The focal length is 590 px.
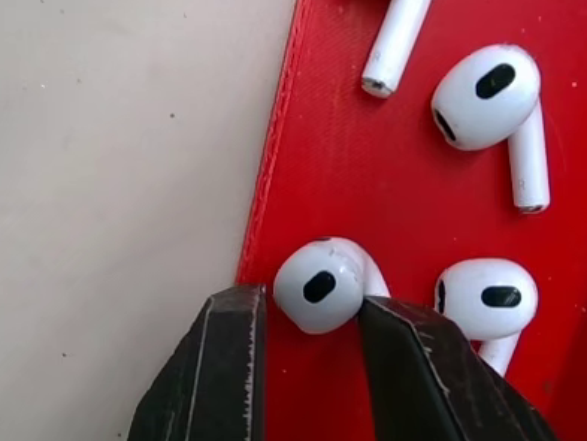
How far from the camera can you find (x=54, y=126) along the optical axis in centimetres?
9.9

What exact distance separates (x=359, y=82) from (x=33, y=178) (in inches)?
2.30

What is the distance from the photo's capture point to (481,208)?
0.365 feet

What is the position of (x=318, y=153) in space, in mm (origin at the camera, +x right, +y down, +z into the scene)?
(4, -12, 104)

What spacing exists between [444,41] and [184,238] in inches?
2.24

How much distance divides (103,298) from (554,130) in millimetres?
89

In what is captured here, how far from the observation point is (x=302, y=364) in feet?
0.363

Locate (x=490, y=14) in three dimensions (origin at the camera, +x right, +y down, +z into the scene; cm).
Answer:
(3.4, -3.6, 10.6)

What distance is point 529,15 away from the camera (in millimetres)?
108

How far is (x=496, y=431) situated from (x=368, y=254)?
0.156 feet

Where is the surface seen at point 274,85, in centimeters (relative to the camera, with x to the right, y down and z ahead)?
(-0.3, -2.3, 10.3)

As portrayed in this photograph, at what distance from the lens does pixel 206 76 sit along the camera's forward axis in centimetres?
10.2

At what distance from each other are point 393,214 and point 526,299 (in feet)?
0.090

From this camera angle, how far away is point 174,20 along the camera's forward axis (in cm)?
10.0

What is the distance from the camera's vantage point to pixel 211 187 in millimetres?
104

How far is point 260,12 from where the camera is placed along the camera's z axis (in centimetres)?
10.2

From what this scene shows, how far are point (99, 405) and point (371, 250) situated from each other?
0.191ft

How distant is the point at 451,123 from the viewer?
101mm
